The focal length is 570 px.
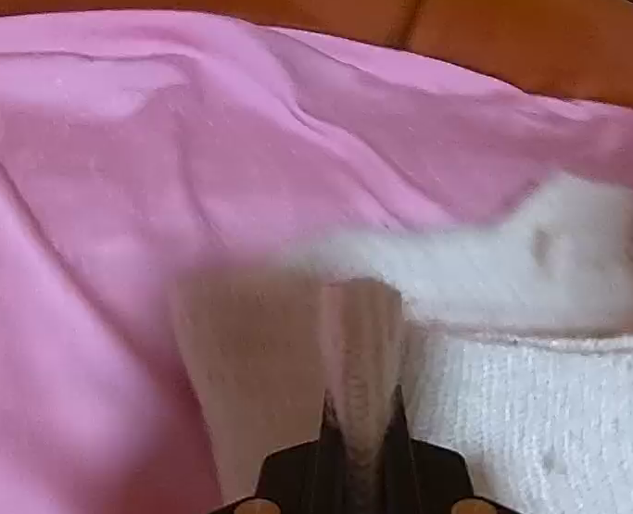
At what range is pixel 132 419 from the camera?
0.653ft

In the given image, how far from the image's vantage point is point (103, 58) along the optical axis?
0.344m

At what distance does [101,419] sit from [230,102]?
0.760ft

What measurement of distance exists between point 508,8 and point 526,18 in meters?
0.023

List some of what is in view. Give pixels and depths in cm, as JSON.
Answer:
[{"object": "collar", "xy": [578, 238], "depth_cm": 29.8}]

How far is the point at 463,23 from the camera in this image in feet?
1.515

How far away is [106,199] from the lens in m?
0.275

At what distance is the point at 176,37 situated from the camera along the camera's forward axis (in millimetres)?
370

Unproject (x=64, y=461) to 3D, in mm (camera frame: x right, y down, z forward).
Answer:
(-91, 73, 181)

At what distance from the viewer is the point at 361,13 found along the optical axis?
0.446 meters

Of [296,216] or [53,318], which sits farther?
[296,216]

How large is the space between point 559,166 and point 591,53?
0.569 feet

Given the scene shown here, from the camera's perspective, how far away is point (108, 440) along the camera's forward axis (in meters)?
0.191

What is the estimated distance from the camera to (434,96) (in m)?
0.444

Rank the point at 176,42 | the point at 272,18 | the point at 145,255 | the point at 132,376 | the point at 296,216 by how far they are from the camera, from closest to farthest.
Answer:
1. the point at 132,376
2. the point at 145,255
3. the point at 296,216
4. the point at 176,42
5. the point at 272,18

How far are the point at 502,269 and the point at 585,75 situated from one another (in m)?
0.357

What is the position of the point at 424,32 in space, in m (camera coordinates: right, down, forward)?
(0.092, -0.197, 0.467)

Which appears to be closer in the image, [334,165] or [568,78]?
[334,165]
